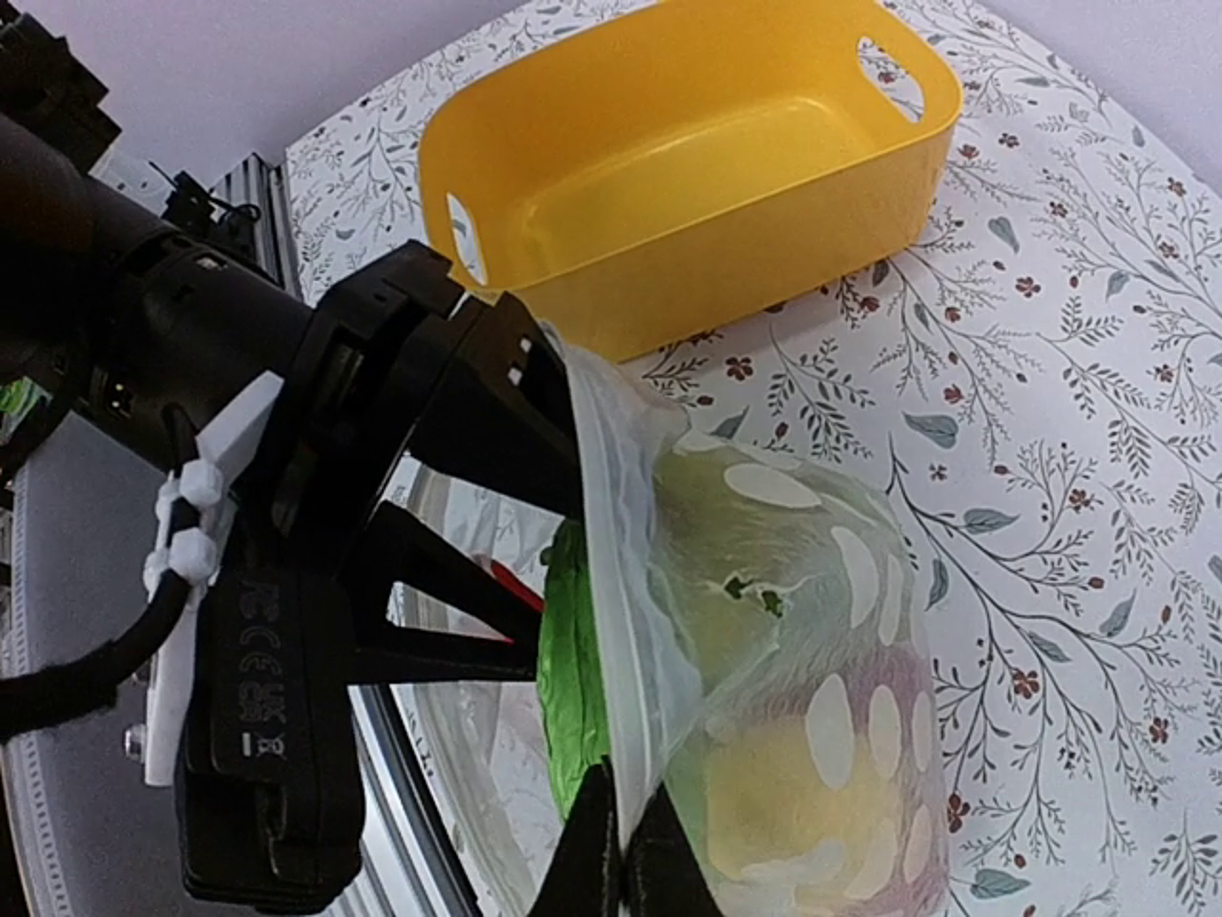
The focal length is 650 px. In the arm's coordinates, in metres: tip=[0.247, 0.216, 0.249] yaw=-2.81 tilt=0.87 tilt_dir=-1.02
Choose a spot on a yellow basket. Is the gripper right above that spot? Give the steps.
Yellow basket: at (669, 172)
Spot straight below the gripper: (742, 731)
Offset right in the image ≈ -0.016 m
Offset up in the image ≈ 0.381 m
Image right, in the arm's axes = (cos(yaw), sin(yaw)) = (cos(-2.81), sin(-2.81)) = (-0.946, -0.326)
Image up, in the arm's axes = (-sin(yaw), cos(yaw)) = (0.326, -0.946)
Move = offset right × image right + offset up × image up = -0.016 × (-0.946, -0.326) + 0.381 × (0.326, -0.946) = (0.139, -0.355) m
Target = tip + move = (0.247, 0.216) + (0.139, -0.355) = (0.386, -0.139) m
Length of the move = √(0.139² + (-0.355)²) = 0.381 m
Lined up (within 0.02 m)? 0.381 ≥ 0.02, so no
